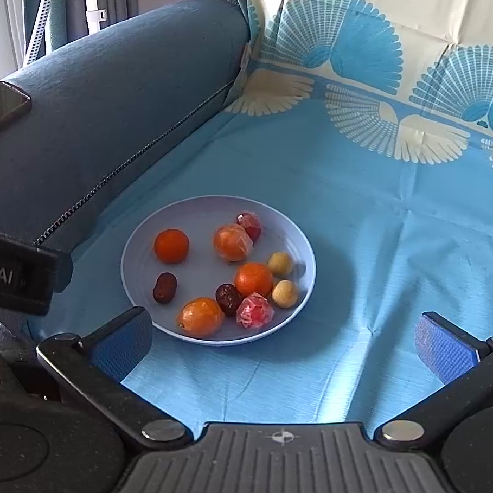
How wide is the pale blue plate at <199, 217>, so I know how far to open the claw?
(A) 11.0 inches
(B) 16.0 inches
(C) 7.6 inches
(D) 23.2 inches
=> (C)
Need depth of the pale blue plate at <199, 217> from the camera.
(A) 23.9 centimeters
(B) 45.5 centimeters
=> (B)
